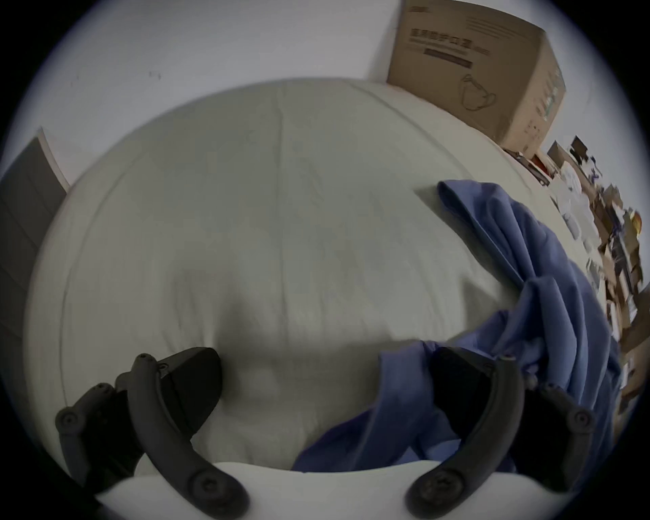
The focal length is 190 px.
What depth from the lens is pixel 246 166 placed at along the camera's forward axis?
142 millimetres

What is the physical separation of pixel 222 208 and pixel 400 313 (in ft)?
0.41

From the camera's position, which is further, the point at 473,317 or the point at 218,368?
the point at 473,317

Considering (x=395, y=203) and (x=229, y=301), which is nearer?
(x=229, y=301)

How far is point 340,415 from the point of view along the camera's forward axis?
62mm

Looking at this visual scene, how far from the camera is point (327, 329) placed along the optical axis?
0.08 m

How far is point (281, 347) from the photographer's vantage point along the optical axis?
7.6 centimetres

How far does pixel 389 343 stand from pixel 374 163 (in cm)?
14.4

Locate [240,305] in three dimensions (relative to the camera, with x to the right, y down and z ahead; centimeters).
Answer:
(-4.0, 2.1, 8.4)

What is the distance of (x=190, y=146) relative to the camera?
17.3 centimetres

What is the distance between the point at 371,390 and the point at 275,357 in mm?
43

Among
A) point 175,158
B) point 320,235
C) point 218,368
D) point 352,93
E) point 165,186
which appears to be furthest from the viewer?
point 352,93

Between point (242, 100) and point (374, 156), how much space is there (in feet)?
1.16

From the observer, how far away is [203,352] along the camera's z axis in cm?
6.1

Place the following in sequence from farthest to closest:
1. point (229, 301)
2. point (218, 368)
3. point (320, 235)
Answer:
point (320, 235), point (229, 301), point (218, 368)

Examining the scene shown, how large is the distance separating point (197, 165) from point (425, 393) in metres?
0.24

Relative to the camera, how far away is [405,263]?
10.1 cm

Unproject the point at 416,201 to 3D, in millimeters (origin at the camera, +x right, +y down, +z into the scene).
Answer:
(68, -44, 130)

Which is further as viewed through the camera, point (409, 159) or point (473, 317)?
point (409, 159)

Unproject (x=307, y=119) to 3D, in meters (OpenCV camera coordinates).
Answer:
(-0.022, -0.184, 0.206)

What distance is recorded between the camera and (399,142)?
0.19m

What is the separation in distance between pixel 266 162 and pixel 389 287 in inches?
5.40

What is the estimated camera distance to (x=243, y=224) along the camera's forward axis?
0.358ft
